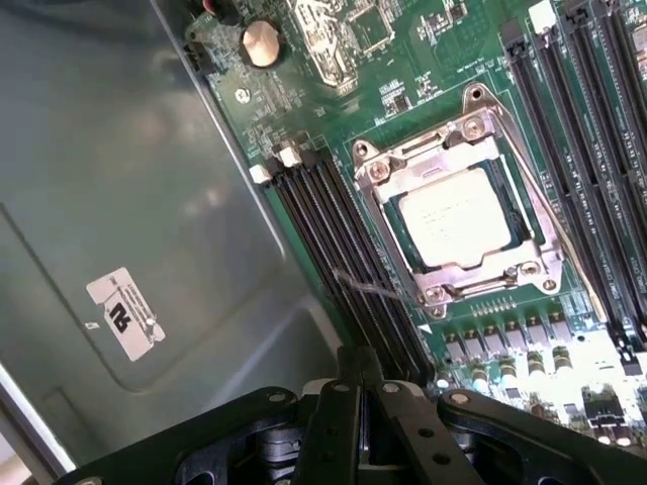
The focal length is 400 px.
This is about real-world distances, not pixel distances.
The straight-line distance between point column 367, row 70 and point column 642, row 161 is 0.117 m.
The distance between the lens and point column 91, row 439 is 0.116 m.
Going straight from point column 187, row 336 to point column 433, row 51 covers 0.156 m.
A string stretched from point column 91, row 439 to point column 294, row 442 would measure 0.064 m.
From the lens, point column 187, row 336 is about 0.157 m away.
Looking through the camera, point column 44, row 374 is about 0.112 m away.
